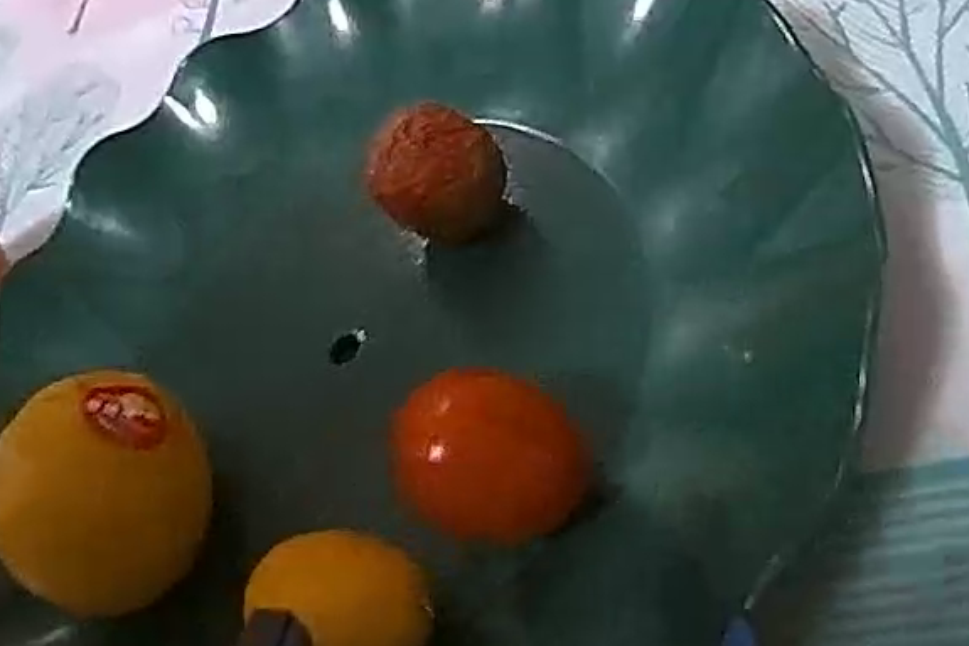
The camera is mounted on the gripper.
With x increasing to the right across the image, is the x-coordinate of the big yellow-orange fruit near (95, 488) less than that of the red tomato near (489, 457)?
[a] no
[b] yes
[b] yes
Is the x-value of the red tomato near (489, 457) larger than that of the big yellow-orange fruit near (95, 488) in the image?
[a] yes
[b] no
[a] yes
